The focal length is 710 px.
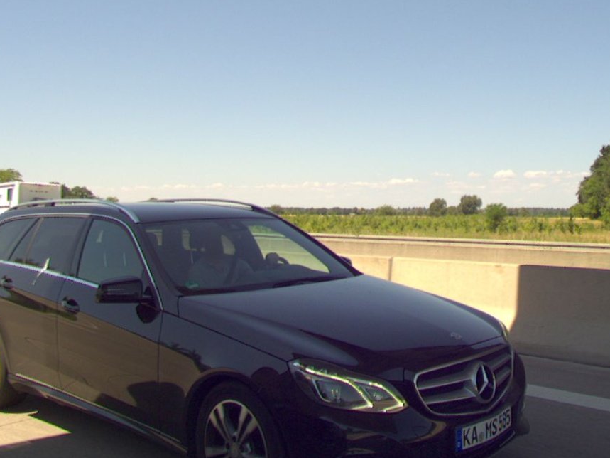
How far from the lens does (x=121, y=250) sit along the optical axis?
7069mm

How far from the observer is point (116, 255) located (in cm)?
699

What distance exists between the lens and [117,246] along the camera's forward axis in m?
7.14

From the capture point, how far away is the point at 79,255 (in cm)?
682

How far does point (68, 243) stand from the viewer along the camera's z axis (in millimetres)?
7087
